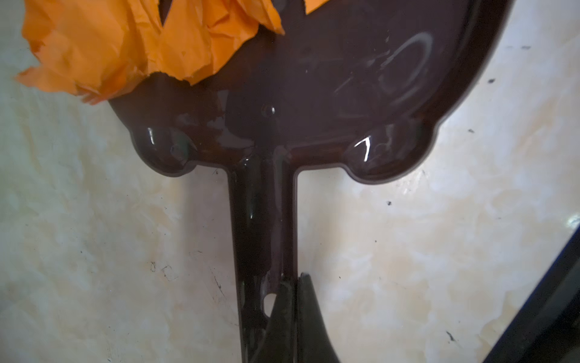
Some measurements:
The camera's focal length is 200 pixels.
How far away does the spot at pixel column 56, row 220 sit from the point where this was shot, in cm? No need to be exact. ~17cm.
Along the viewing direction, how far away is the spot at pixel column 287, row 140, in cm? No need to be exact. ~10cm.
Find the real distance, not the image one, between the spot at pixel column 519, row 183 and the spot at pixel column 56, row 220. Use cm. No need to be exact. ~32cm.
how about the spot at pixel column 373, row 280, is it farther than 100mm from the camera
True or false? True.
